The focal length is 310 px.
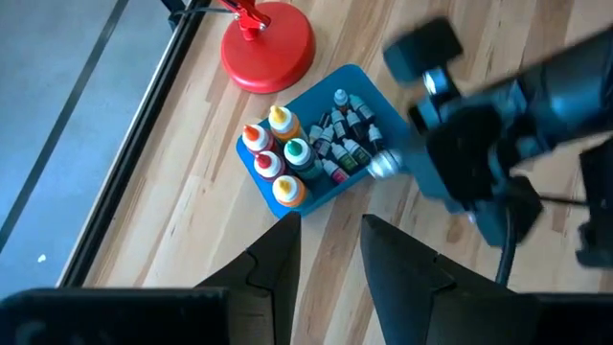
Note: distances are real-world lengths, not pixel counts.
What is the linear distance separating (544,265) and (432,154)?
0.279m

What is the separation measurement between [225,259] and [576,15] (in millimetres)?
579

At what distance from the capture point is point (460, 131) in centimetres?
19.9

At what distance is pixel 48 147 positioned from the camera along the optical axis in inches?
64.94

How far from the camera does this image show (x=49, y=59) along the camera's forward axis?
5.907 ft

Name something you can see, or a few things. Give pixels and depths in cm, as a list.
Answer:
- teal tub [326,187]: 41.8 cm

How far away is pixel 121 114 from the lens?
5.252ft

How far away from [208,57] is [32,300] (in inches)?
21.35

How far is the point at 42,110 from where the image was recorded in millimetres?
1718

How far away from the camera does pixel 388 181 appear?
1.351ft

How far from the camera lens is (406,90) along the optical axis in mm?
436

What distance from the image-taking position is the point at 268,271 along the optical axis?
0.214 ft

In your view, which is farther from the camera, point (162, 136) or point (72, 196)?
point (72, 196)

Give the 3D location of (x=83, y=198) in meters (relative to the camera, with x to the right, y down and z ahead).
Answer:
(-1.117, 0.119, 1.525)

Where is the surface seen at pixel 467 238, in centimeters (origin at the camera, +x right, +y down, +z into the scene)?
(19.5, 7.7, 37.7)

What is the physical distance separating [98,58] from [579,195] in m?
2.145

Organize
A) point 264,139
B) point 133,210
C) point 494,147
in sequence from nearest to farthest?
point 494,147 < point 264,139 < point 133,210

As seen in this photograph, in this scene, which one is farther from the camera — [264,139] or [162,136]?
[162,136]
